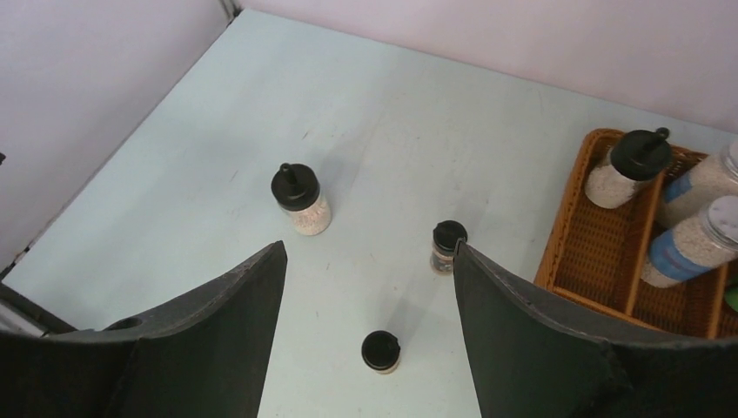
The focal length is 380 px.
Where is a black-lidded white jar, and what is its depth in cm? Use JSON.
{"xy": [296, 186], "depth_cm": 48.7}
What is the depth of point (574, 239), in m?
0.531
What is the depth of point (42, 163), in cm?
64.8
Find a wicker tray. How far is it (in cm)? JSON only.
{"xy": [593, 260], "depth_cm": 51.6}
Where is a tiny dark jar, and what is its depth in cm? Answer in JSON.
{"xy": [449, 231], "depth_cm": 45.1}
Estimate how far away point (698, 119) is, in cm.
60.7
